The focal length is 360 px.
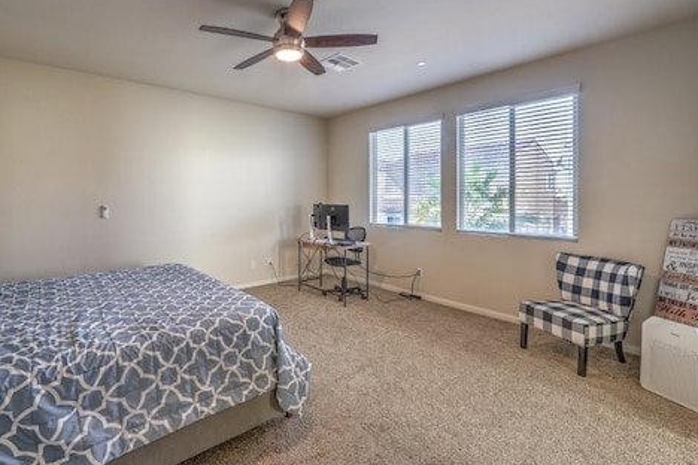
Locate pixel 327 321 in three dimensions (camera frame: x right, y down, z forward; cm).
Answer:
(-26, 90, 379)

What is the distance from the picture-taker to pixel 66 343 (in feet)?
4.96

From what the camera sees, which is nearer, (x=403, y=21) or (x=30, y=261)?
(x=403, y=21)

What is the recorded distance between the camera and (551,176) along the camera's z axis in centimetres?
361

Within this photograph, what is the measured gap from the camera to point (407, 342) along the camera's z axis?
3364 mm

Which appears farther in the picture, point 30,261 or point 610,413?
point 30,261

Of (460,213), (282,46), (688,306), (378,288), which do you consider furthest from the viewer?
(378,288)

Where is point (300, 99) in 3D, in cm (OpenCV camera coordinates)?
(-67, -179, 455)

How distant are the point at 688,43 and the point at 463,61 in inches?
61.3

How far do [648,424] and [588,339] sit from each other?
54 centimetres

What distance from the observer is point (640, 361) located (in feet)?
9.98

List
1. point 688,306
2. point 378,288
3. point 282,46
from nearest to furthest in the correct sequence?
1. point 282,46
2. point 688,306
3. point 378,288

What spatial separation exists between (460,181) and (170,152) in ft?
11.3

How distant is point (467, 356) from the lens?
10.2 ft

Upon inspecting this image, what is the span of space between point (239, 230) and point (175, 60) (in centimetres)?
234

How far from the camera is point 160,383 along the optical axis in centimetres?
161

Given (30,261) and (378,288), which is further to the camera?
(378,288)

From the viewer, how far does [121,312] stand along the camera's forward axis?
1.93 meters

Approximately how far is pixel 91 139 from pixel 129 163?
0.43m

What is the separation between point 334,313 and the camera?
13.2 feet

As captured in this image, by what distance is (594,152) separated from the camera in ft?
10.9

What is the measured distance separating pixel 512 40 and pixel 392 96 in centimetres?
177

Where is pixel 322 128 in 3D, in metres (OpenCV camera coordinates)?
(-0.46, -1.72, 5.68)
